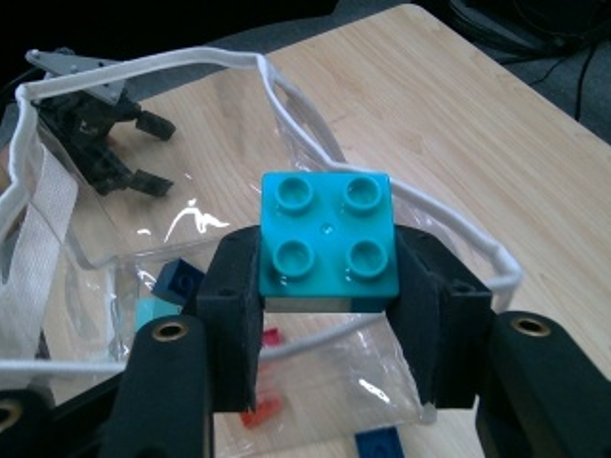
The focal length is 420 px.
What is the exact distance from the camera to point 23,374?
0.419ft

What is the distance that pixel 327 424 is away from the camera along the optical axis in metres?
0.32

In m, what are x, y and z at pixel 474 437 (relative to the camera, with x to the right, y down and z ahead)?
(0.125, 0.154, 0.309)

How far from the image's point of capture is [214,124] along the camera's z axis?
0.49 metres

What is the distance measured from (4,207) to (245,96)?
373mm

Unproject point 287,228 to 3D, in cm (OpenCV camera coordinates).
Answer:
(-0.5, 0.0, 10.5)

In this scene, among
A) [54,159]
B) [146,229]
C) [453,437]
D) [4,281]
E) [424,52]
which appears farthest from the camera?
[424,52]

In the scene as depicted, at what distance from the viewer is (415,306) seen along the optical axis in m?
0.09

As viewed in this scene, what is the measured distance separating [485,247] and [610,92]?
65.63 inches

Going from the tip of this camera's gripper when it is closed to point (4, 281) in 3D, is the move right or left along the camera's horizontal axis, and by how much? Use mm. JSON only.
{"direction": "left", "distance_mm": 178}

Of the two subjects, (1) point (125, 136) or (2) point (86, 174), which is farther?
(1) point (125, 136)

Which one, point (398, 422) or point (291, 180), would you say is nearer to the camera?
point (291, 180)

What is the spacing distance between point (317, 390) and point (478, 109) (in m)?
0.37

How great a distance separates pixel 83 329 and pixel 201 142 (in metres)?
0.24

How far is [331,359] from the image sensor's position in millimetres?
341

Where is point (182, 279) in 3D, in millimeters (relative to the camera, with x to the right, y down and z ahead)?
(-108, 44, 360)

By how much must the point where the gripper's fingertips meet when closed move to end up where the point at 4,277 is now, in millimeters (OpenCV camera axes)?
(-180, 22, 122)

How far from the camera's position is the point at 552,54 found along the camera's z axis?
1534 mm

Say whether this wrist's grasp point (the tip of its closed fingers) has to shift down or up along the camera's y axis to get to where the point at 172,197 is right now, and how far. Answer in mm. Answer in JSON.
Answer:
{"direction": "up", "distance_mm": 40}

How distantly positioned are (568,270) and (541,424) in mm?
389

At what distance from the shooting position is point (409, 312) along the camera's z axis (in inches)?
3.50

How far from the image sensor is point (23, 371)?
0.425ft

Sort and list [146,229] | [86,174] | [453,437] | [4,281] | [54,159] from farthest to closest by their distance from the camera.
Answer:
[146,229], [86,174], [453,437], [54,159], [4,281]

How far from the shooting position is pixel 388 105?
50.3cm

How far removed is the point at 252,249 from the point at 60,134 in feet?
1.14

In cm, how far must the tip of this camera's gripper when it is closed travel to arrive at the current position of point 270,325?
25.9

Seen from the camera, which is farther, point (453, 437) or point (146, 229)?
point (146, 229)
